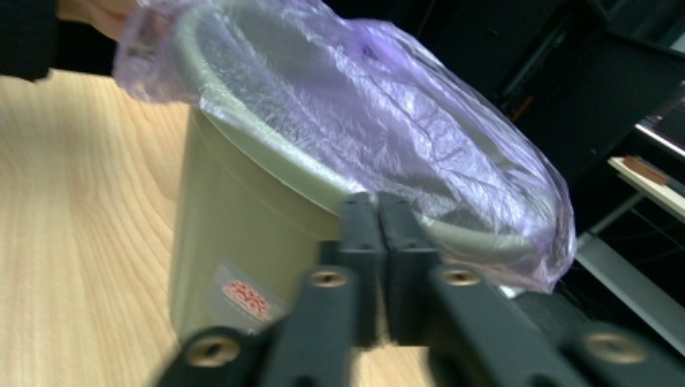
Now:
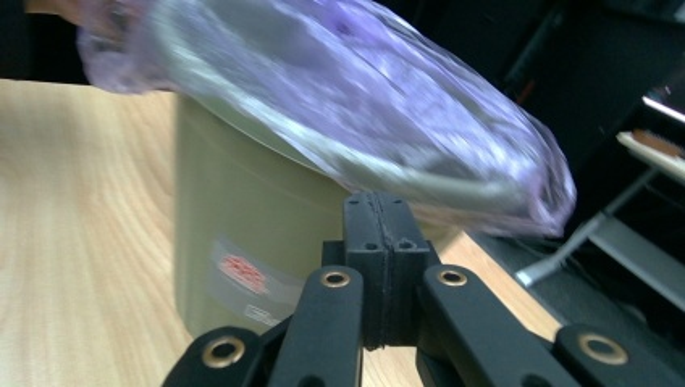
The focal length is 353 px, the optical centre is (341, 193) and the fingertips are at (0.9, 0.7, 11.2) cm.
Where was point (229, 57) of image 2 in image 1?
[254, 82]
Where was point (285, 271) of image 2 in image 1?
[287, 300]
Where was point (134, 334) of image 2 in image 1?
[125, 347]
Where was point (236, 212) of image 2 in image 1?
[247, 241]
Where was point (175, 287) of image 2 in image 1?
[170, 298]
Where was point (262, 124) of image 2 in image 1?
[278, 157]
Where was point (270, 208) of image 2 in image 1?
[284, 241]
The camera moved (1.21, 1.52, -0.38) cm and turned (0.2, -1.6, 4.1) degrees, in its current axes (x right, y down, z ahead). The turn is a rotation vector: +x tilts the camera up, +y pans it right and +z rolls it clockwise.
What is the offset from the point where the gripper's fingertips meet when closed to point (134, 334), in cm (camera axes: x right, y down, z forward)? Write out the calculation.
In image 1: (125, 347)
Lens distortion: small
With the camera's turn undone = (125, 347) rotated by (-0.2, 1.6, -4.1) degrees = (149, 360)
Parallax in y = 360 − 334 = 26 px
Pixels from centre = 360 − 193 = 167 px
Depth = (focal length × move down − pixels from centre × move ahead) / parallax = (353 × 1.52 − 167 × (-0.38)) / 26 = (536.56 − (-63.46)) / 26 = 600.02 / 26 = 23.1 cm
Right of the camera ≈ -13.7 cm
Down from the camera ≈ 9.4 cm
Offset = (right, down, depth) − fingertips = (-13.7, 9.4, 23.1) − (0.9, 0.7, 11.2) = (-14.6, 8.7, 11.9) cm
Would closing now pinch that exact spot? no
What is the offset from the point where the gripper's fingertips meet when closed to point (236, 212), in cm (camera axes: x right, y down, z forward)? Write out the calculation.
In image 1: (247, 241)
Lens distortion: small
With the camera's turn undone = (247, 241) rotated by (-0.2, 1.6, -4.1) degrees = (261, 248)
Parallax in y = 248 − 212 = 36 px
Pixels from centre = 248 − 193 = 55 px
Depth = (focal length × move down − pixels from centre × move ahead) / parallax = (353 × 1.52 − 55 × (-0.38)) / 36 = (536.56 − (-20.9)) / 36 = 557.46 / 36 = 15.5 cm
Right of the camera = (x − centre x) × depth / focal length = (236 − 341) × 15.5 / 353 = -4.6 cm
Down from the camera = (y − centre y) × depth / focal length = (212 − 193) × 15.5 / 353 = 0.8 cm
Offset = (right, down, depth) − fingertips = (-4.6, 0.8, 15.5) − (0.9, 0.7, 11.2) = (-5.5, 0.1, 4.3) cm
Would closing now pinch that exact spot? no
